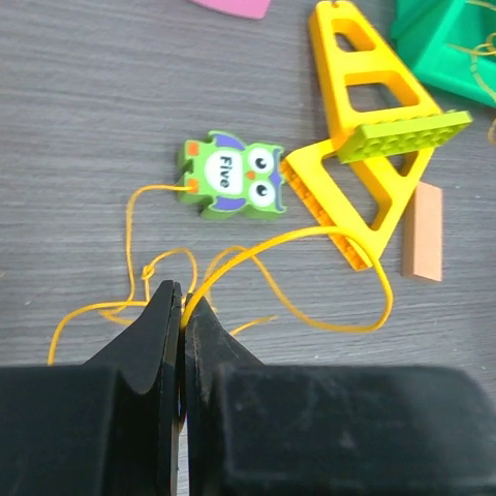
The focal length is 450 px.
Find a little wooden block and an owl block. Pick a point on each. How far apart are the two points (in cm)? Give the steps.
Little wooden block: pixel (422, 243), depth: about 32.8 cm
Owl block: pixel (233, 178), depth: about 28.4 cm
Gap in the image plane: about 14.9 cm
Depth gap = 32.8 - 28.4 = 4.4 cm
Straight-line distance = sqrt(gap in the image plane^2 + depth gap^2) = sqrt(14.9^2 + 4.4^2) = 15.5 cm
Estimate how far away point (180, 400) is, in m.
0.10
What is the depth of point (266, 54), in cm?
33.9
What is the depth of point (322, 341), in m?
0.30
